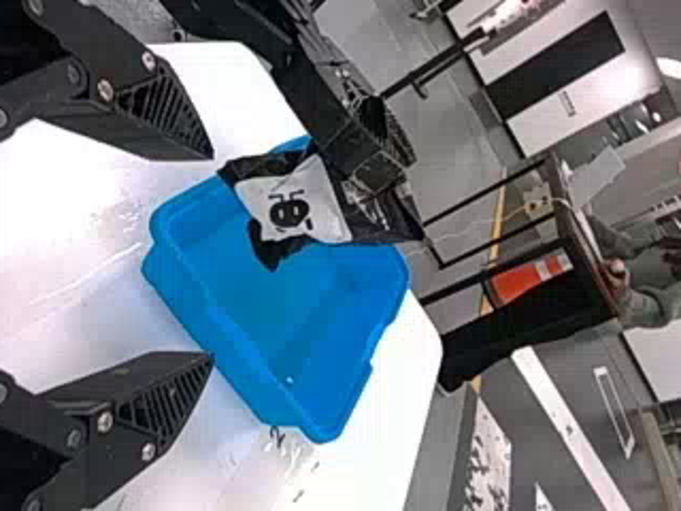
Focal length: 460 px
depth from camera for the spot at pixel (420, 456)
~196 centimeters
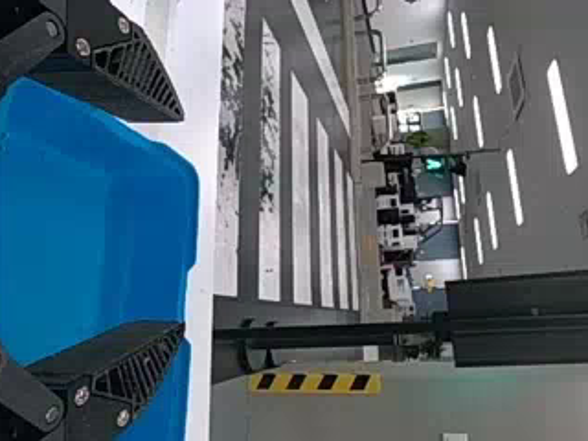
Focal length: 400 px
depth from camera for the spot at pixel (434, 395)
~208 centimeters
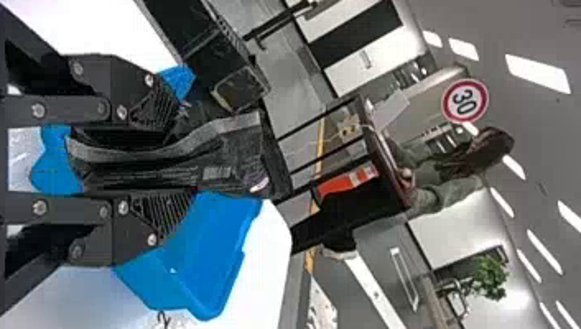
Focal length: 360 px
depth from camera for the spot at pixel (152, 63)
~62 centimeters
